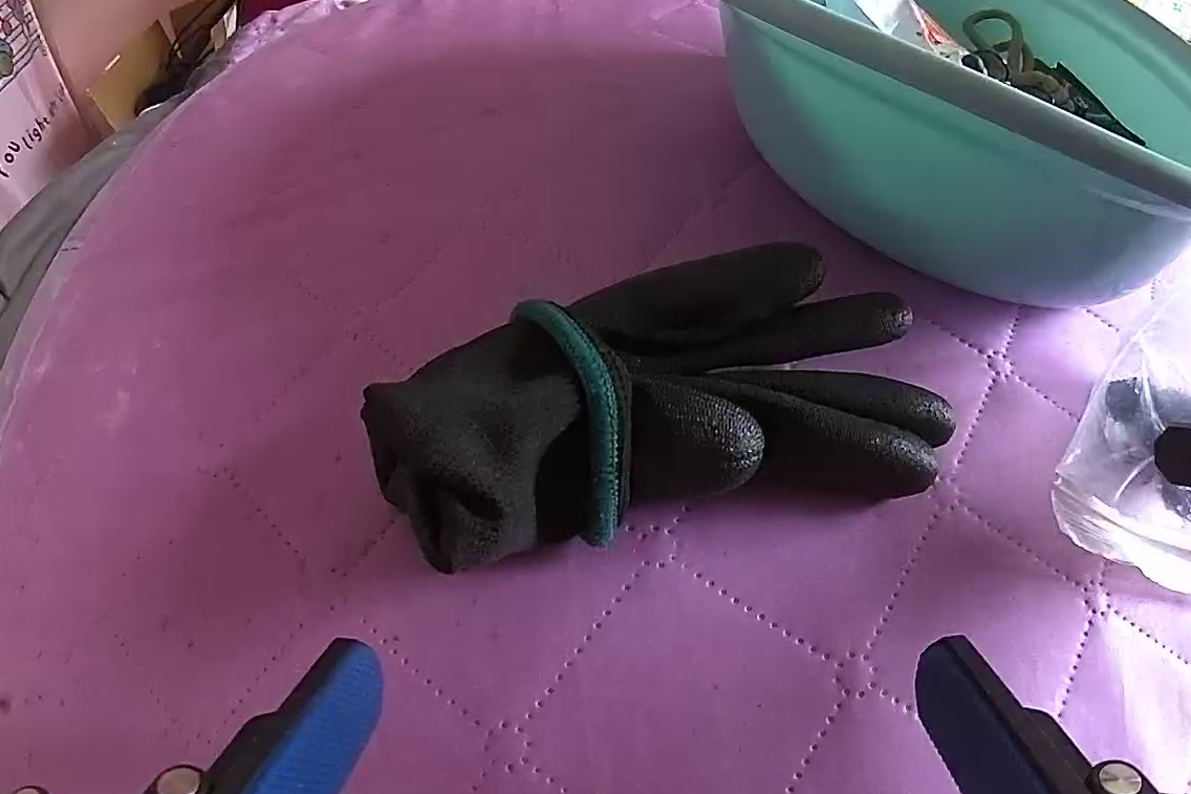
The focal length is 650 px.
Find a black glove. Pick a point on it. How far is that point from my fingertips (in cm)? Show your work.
Where the fingertips would meet: at (642, 628), depth ≈ 13.1 cm
Black glove: at (605, 403), depth ≈ 13.1 cm
Ahead = object depth - fingertip depth = 13.1 - 13.1 = 0.0 cm
Right of the fingertips ≈ -0.7 cm
Down from the fingertips ≈ -4.6 cm
Straight-line distance = √(ahead² + right² + down²) = √(0.0² + (-0.7)² + (-4.6)²) = 4.7 cm
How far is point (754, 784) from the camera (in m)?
0.132
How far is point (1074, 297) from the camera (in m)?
0.185
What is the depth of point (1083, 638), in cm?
14.7
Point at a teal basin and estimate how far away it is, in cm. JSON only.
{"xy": [972, 180], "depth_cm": 14.9}
